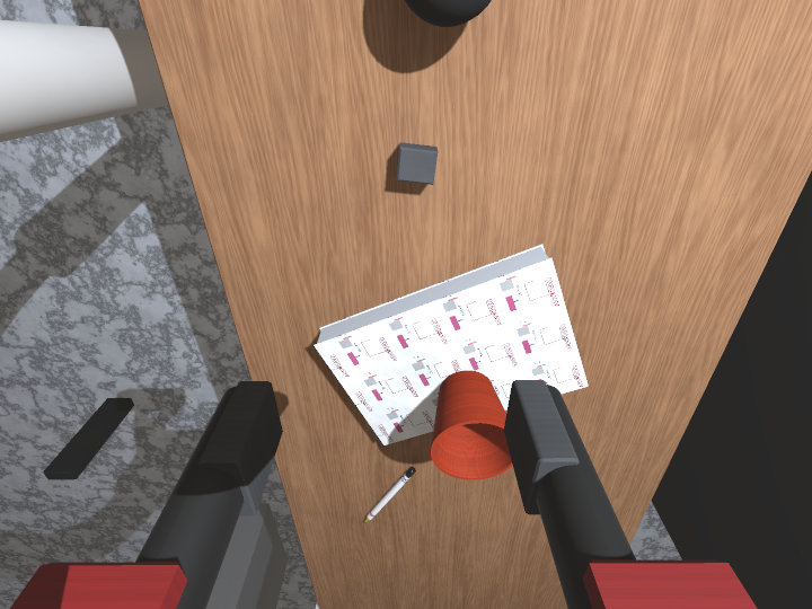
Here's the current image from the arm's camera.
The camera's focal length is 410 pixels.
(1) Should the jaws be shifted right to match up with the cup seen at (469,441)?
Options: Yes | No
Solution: Yes
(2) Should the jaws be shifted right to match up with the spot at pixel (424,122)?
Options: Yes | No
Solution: Yes
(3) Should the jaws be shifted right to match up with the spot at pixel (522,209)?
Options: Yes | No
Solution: Yes
